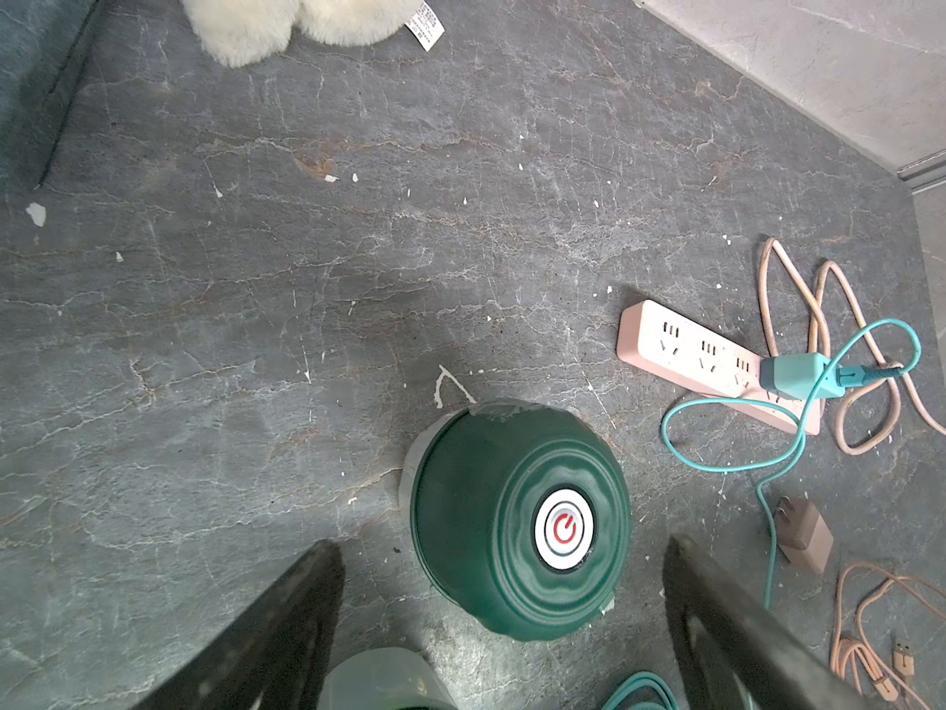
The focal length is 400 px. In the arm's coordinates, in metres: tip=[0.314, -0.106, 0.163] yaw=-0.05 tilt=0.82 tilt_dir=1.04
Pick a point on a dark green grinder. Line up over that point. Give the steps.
Dark green grinder: pixel (513, 496)
Spot straight below the gripper: (421, 514)
Gap right in the picture ~ 0.021 m
Gap up in the picture ~ 0.009 m
Picture right, in the arm's axes = (cos(yaw), sin(yaw)) = (cos(-0.05), sin(-0.05)) = (0.999, -0.050)
Picture up, in the arm's axes = (-sin(yaw), cos(yaw)) = (0.050, 0.999)
Move = gap right * picture right + gap up * picture up = 0.021 * (0.999, -0.050) + 0.009 * (0.050, 0.999) = (0.021, 0.008) m
Target = tip + move = (0.314, -0.106) + (0.021, 0.008) = (0.335, -0.098) m
Distance to move = sqrt(0.021**2 + 0.008**2) = 0.022 m
Lined up before the move (within 0.02 m)? 0.022 >= 0.02, so no
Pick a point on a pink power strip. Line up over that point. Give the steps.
Pink power strip: pixel (675, 348)
Spot straight below the gripper: (421, 514)
Gap right in the picture ~ 0.206 m
Gap up in the picture ~ 0.090 m
Picture right, in the arm's axes = (cos(yaw), sin(yaw)) = (cos(-0.05), sin(-0.05)) = (0.999, -0.050)
Picture up, in the arm's axes = (-sin(yaw), cos(yaw)) = (0.050, 0.999)
Move = gap right * picture right + gap up * picture up = 0.206 * (0.999, -0.050) + 0.090 * (0.050, 0.999) = (0.210, 0.080) m
Target = tip + move = (0.314, -0.106) + (0.210, 0.080) = (0.524, -0.026) m
Distance to move = sqrt(0.210**2 + 0.080**2) = 0.225 m
Lined up before the move (within 0.02 m)? 0.225 >= 0.02, so no
